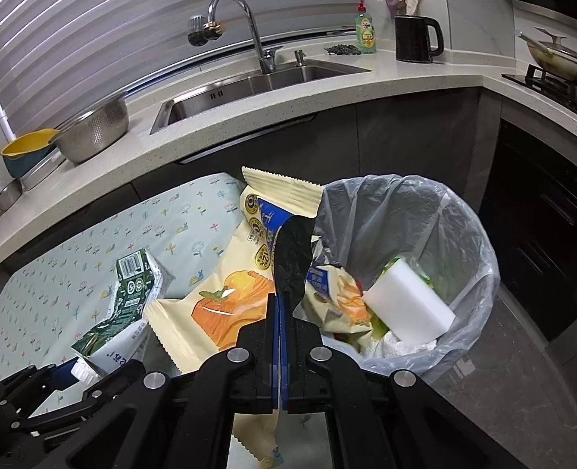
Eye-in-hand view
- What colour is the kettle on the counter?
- The kettle is black.
- For this image, determine the depth of the sink located at (252, 84).
- 846 millimeters
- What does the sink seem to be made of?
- The sink seems to be made of stainless steel.
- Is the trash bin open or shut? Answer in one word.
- Open
